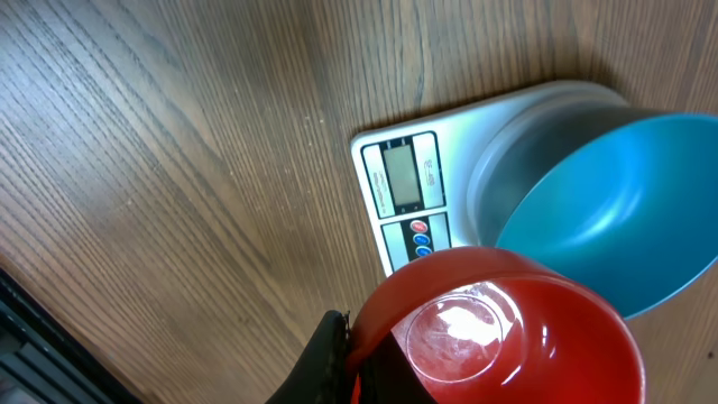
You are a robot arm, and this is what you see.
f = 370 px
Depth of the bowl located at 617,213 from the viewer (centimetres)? 29.0 centimetres
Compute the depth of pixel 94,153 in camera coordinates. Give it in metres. 0.256 metres
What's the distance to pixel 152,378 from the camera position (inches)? 15.5 inches
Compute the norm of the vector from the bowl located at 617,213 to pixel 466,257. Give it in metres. 0.267 metres
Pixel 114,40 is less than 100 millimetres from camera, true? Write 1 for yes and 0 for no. 0
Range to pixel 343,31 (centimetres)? 23.6 centimetres
